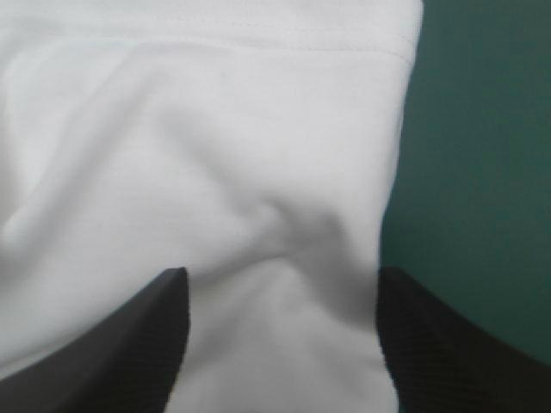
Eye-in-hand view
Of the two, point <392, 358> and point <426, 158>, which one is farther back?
Point <426, 158>
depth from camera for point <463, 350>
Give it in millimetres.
78 mm
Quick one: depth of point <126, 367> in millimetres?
79 mm
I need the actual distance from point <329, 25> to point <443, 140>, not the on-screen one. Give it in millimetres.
66 mm
